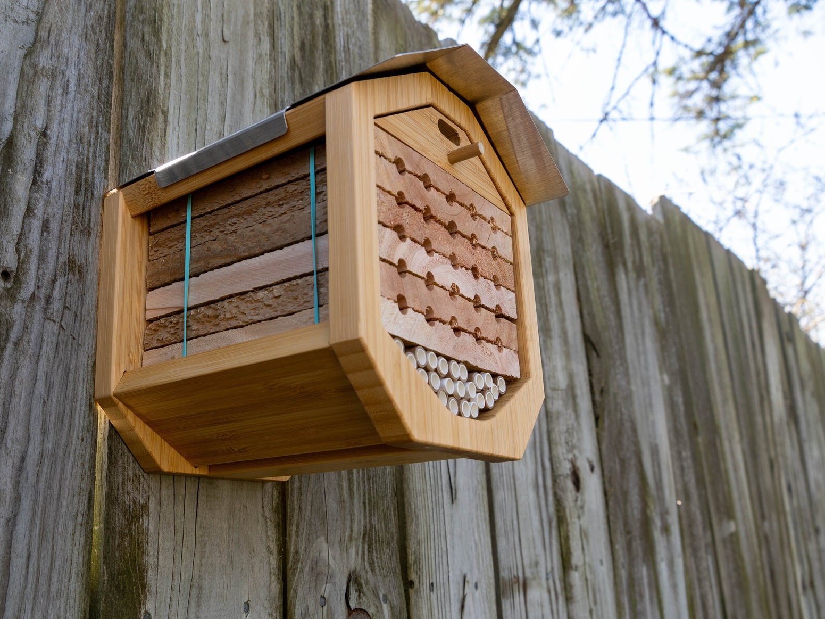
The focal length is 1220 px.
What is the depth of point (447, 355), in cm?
60.8
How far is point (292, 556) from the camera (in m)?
0.73
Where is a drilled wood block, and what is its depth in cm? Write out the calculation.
Pixel: (239, 277)
Opposite edges: (146, 308), (328, 250)
Size in pixels = sqrt((328 - 146)^2 + (308 - 250)^2) = 191 px
Physical size: about 9.4 cm
Distance = focal length * physical size / size in pixels = 1220 * 9.4 / 191 = 60.0 cm
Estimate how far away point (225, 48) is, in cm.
77.0
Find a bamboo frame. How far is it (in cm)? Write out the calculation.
Pixel: (316, 362)
Opposite edges: (123, 436), (521, 200)
Size in pixels = sqrt((521 - 123)^2 + (436 - 200)^2) = 463 px
Physical size: about 22.7 cm
Distance = focal length * physical size / size in pixels = 1220 * 22.7 / 463 = 59.8 cm
